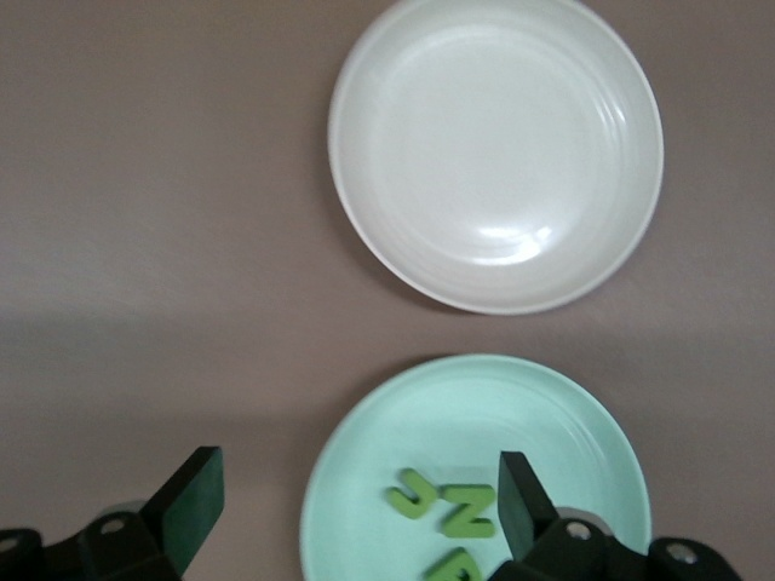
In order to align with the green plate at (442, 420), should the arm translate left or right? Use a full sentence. Aligning the TCP with the green plate requires a shift to the right.
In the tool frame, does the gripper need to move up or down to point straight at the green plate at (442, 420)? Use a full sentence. For pointing at the green plate at (442, 420), the required vertical shift in gripper coordinates is down.
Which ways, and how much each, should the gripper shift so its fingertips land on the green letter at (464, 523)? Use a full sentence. The arm brings its fingertips to the green letter at (464, 523) by translating the gripper 5.3 centimetres to the right, 8.1 centimetres down and 10.3 centimetres forward.
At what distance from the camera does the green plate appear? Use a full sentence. The distance from the camera to the green plate comes out to 27.9 centimetres.
